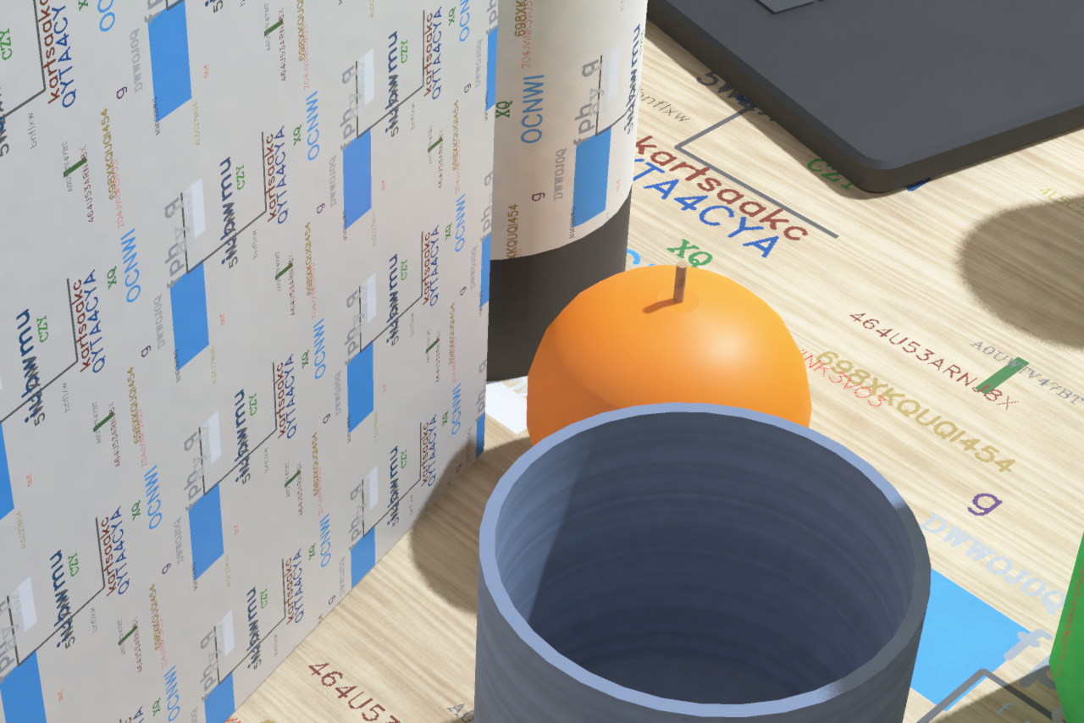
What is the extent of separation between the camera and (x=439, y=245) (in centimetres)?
48.9

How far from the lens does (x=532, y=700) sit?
403mm

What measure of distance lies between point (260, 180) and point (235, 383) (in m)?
0.044

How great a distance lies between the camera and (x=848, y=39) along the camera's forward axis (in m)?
0.701

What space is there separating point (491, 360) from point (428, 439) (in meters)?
0.056

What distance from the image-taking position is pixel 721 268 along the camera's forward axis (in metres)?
0.620

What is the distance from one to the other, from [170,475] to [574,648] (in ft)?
0.360

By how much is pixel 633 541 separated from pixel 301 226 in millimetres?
102

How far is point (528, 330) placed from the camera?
1.866 ft

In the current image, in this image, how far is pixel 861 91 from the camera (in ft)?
2.217

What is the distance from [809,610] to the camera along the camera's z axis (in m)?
0.469

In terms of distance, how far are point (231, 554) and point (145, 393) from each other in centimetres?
6.3

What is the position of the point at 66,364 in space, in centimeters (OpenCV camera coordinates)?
(-8.3, 0.1, 37.7)

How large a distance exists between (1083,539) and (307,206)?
7.31 inches

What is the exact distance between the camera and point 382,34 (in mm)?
433

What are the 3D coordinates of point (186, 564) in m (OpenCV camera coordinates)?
(-0.072, 0.041, 0.439)

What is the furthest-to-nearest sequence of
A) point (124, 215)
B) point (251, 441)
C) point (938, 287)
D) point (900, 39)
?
point (900, 39) → point (938, 287) → point (251, 441) → point (124, 215)

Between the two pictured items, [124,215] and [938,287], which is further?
[938,287]

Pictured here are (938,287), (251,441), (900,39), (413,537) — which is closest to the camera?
(251,441)

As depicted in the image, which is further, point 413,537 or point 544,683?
point 413,537

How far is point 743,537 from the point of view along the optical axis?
0.468 meters

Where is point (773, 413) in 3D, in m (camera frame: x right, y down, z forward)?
(0.053, 0.012, 0.497)
